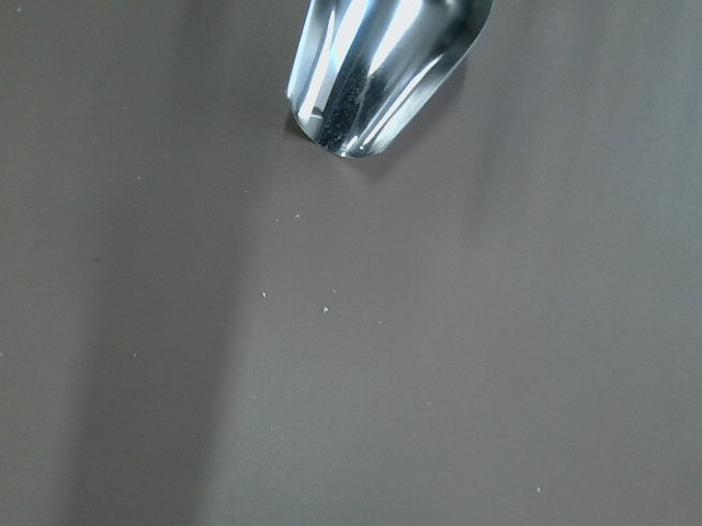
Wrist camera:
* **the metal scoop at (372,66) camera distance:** 30.4 cm
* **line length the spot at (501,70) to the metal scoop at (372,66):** 8.8 cm
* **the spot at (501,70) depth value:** 32.8 cm
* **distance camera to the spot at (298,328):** 33.1 cm
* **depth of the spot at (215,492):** 33.4 cm
